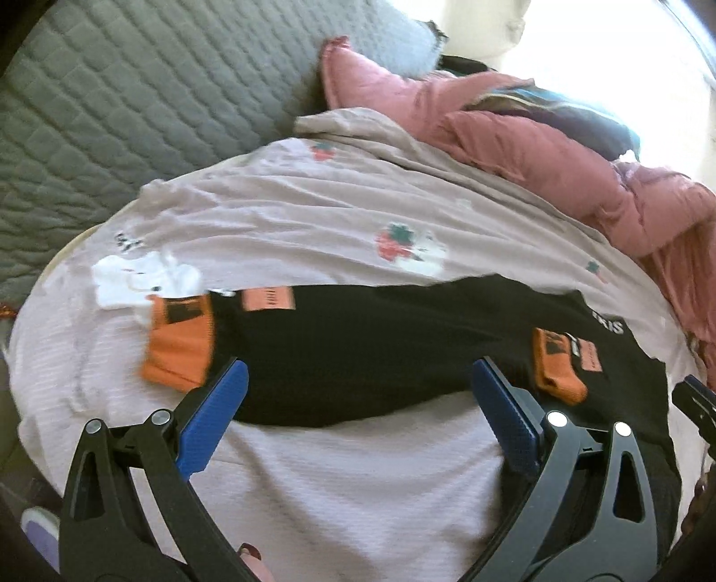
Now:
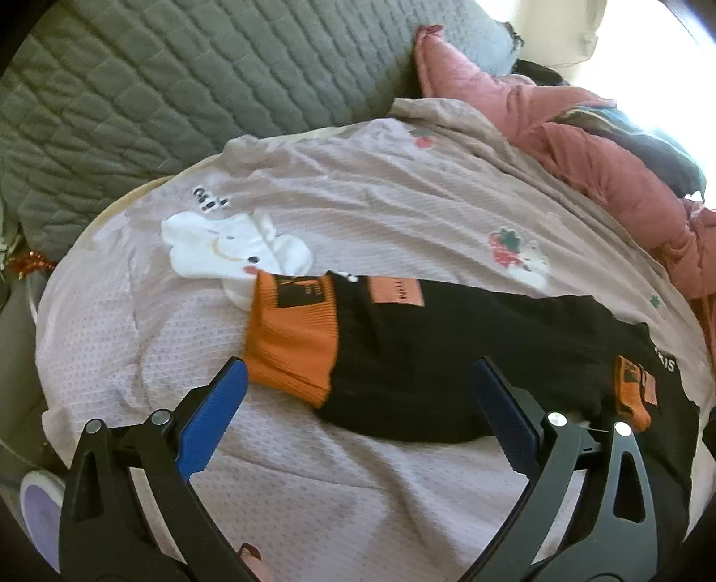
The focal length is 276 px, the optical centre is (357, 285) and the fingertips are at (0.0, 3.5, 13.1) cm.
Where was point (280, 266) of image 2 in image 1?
[176, 291]
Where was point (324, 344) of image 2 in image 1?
[201, 349]
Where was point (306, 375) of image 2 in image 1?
[186, 374]
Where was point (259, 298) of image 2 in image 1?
[155, 318]
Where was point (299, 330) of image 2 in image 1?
[181, 339]
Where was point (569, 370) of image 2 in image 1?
[466, 351]
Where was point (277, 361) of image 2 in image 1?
[166, 365]
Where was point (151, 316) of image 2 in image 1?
[86, 341]
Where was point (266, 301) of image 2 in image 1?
[158, 320]
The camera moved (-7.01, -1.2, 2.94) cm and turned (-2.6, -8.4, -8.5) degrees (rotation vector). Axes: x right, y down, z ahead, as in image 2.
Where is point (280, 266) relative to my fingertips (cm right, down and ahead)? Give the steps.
Same point in image 1: (176, 291)
Lens distortion: too large to triangulate
Estimated depth ~ 19.8 cm
Right of the camera ~ -5.7 cm
Down from the camera ~ -1.4 cm
From the fingertips = (right, down, depth) - fingertips = (-5.7, -1.4, 19.8) - (0.0, 3.5, 13.1) = (-5.7, -4.9, 6.7) cm
Between the fingers? no
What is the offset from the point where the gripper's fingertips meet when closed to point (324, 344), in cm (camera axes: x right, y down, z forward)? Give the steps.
Same point in image 1: (201, 349)
Lens distortion: too large to triangulate
Estimated depth ~ 15.4 cm
Right of the camera = (x - centre x) * depth / focal length = (324 - 357) * 15.4 / 276 = -1.8 cm
Down from the camera = (y - centre y) * depth / focal length = (344 - 285) * 15.4 / 276 = 3.3 cm
From the fingertips = (right, down, depth) - fingertips = (-1.8, 3.3, 15.4) - (0.0, 3.5, 13.1) = (-1.8, -0.2, 2.3) cm
Between the fingers? no
